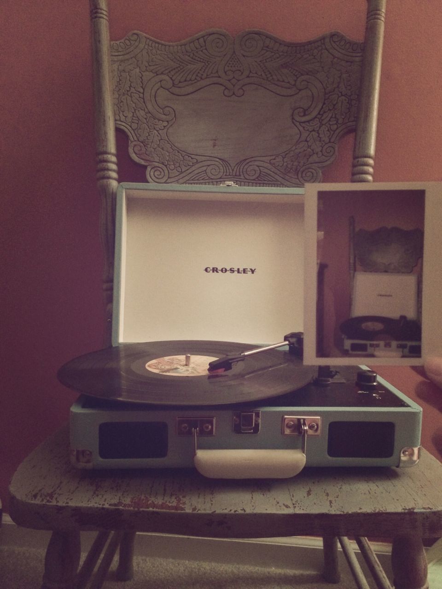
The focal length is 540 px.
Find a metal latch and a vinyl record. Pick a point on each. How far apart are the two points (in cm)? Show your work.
Metal latch: pixel (297, 423), depth ≈ 53.9 cm
Vinyl record: pixel (185, 387), depth ≈ 57.4 cm
Gap in the image plane ≈ 11.8 cm
Depth gap = 57.4 − 53.9 = 3.5 cm
Total distance = √(gap in the image plane² + depth gap²) = √(11.8² + 3.5²) = 12.3 cm
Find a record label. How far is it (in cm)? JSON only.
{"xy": [181, 365], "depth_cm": 69.1}
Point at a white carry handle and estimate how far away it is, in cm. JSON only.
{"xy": [250, 464], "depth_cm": 52.2}
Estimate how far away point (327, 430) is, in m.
0.542
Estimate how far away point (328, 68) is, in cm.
84.9
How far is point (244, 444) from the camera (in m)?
0.538
